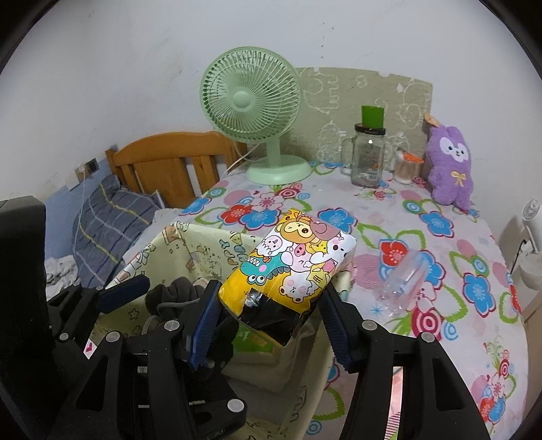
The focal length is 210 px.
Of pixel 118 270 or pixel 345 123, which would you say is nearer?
pixel 345 123

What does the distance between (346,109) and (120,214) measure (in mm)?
956

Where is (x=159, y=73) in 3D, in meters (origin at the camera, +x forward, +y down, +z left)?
(0.550, -0.618, 0.429)

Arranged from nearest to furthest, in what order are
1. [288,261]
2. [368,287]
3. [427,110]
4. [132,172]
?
[288,261], [368,287], [427,110], [132,172]

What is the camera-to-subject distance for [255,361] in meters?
0.148

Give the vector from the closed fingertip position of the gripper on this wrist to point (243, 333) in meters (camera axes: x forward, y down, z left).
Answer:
(0.027, 0.047, 0.022)

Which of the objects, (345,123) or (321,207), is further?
(345,123)

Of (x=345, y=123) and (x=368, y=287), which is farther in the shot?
(x=345, y=123)

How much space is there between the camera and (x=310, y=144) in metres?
0.570

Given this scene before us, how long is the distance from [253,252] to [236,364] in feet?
0.359

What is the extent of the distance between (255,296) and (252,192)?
389 mm

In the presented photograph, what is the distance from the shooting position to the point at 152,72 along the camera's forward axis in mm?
552

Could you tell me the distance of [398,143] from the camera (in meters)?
0.456

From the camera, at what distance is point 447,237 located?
0.922 ft

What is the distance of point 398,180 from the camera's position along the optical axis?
17.89 inches

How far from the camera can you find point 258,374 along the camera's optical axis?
0.148m

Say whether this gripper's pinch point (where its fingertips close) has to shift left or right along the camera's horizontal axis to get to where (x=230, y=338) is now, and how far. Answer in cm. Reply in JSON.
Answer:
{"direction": "left", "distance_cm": 2.5}

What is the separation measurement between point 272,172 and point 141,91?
0.742 metres

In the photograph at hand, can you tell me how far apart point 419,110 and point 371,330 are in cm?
58.7

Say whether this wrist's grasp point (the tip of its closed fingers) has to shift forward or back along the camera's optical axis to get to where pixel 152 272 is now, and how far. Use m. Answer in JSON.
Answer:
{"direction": "forward", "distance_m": 0.066}

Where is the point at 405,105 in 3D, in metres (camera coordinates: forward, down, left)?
(0.382, -0.330, -0.357)

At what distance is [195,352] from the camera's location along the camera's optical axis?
6.6 cm

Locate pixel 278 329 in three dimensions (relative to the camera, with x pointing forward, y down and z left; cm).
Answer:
(9.1, 4.6, -0.5)

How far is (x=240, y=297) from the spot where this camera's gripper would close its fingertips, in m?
0.031

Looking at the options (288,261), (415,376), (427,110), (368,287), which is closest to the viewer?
(415,376)

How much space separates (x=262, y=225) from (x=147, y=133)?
80.1 cm

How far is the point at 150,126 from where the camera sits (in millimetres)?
726
